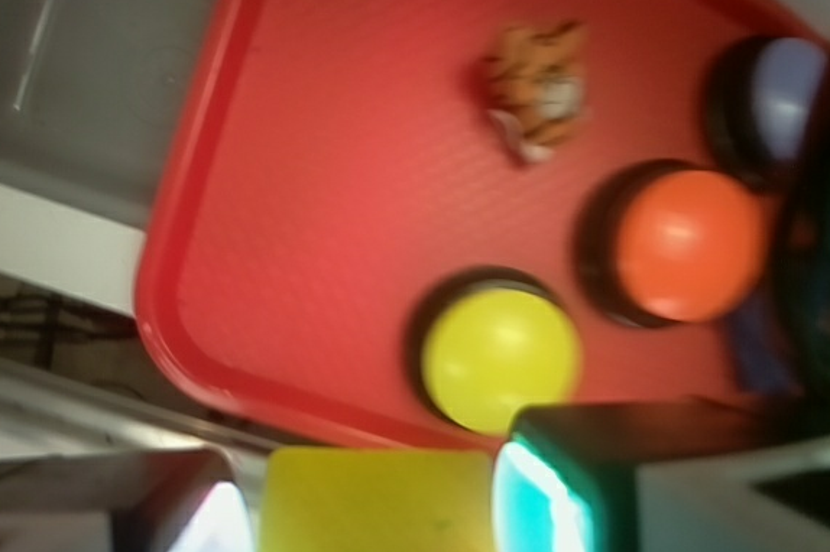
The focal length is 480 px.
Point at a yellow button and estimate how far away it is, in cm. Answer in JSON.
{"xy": [502, 350], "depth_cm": 21.6}
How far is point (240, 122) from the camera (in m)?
0.228
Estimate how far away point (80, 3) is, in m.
0.233
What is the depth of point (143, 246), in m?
0.220
